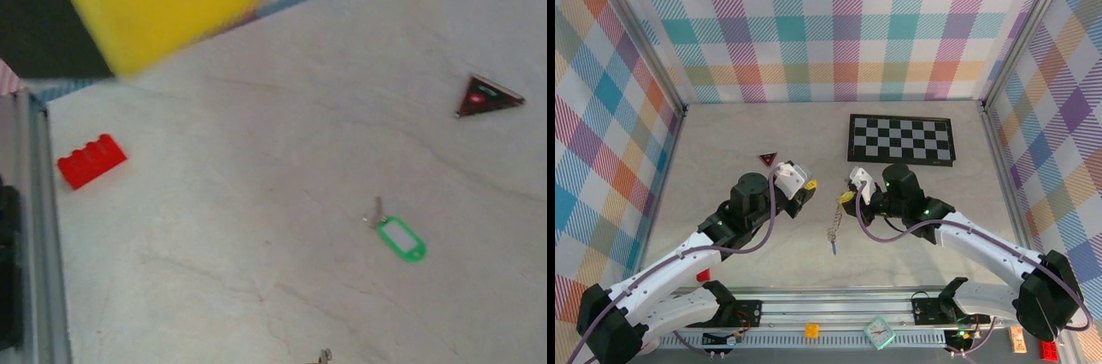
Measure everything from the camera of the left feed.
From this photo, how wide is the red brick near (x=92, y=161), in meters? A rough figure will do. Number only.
0.03
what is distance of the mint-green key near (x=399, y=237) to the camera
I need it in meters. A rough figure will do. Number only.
0.34
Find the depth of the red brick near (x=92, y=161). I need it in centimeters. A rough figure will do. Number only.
43
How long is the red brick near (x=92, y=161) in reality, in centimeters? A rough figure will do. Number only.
6
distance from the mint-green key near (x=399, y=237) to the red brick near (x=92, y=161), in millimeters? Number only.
326
